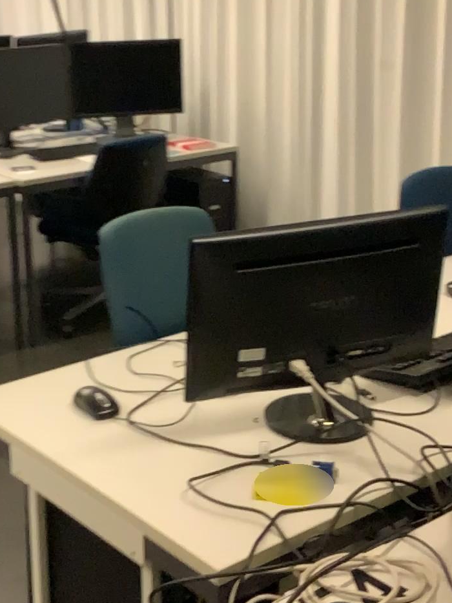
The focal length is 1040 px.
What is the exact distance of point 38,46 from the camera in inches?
192

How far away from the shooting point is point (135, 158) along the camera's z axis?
4.54 m

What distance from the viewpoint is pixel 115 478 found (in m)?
1.73

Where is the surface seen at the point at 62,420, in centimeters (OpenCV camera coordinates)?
(-30, 22, 193)

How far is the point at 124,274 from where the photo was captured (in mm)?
2611

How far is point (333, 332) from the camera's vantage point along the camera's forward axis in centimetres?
188

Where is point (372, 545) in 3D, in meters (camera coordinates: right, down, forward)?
(0.21, 0.35, 1.54)

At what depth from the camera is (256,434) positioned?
187cm

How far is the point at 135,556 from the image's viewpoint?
1586 millimetres

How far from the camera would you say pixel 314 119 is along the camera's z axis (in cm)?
479

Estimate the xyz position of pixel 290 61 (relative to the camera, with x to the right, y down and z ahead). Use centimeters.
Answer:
(30, -111, 475)

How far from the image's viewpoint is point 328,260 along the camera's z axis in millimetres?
1816
